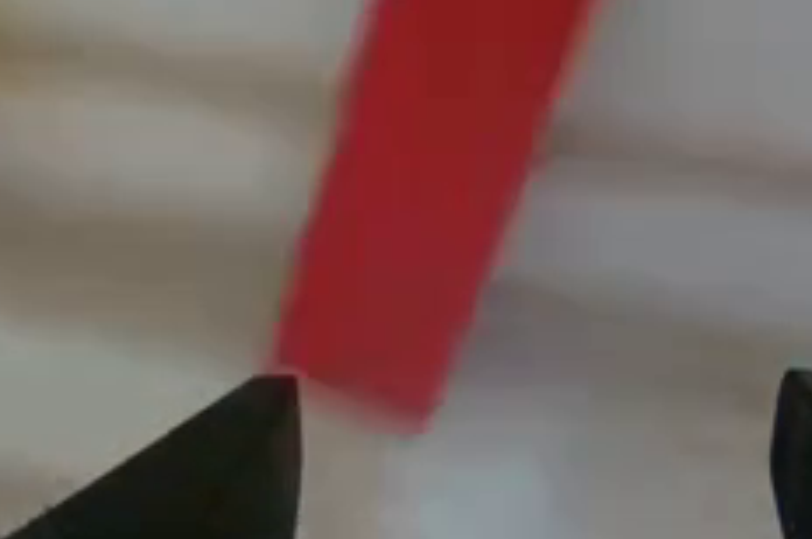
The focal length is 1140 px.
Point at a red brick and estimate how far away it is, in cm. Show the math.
Position in the image: (446, 120)
Edges: (339, 108), (529, 168)
Size in pixels = √((529 - 339)² + (168 - 108)²) = 199 px
Physical size ≈ 2.4 cm
Distance = focal length · physical size / size in pixels = 1140 · 2.4 / 199 = 13.7 cm
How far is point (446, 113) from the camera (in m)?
0.137
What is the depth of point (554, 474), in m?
0.179
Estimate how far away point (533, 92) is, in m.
0.134
